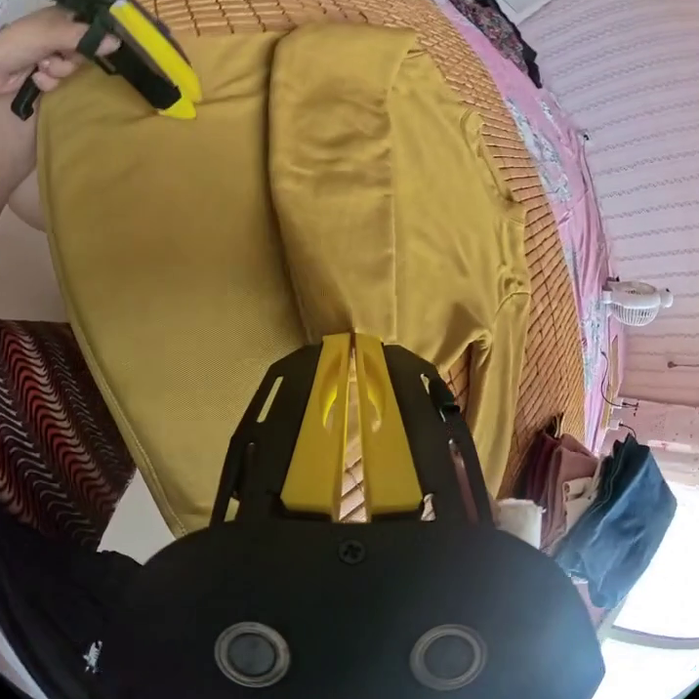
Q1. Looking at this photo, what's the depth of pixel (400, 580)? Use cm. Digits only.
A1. 4.1

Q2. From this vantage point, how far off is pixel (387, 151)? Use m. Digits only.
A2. 0.252

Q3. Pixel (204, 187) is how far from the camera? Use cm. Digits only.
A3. 17.9

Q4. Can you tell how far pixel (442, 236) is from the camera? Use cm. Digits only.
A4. 31.6

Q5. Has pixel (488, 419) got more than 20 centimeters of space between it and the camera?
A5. yes

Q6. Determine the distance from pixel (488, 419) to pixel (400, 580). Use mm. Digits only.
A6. 394

